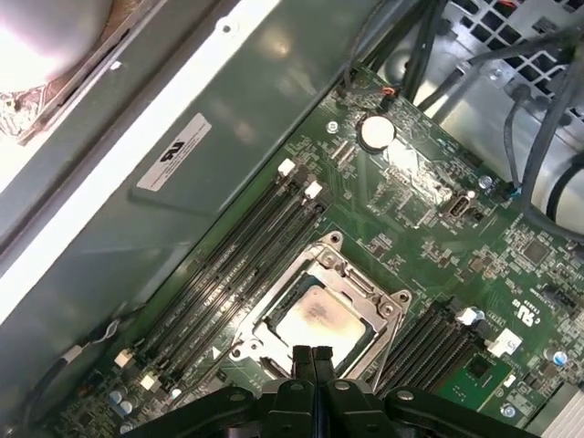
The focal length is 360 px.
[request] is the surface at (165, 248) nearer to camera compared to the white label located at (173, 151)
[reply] No
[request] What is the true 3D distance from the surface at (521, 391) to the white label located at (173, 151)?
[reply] ~242 millimetres
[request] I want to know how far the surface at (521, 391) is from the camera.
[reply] ~219 millimetres
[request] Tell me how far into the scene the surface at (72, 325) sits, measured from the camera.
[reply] ~158 millimetres
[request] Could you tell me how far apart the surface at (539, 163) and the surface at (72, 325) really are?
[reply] ~234 millimetres
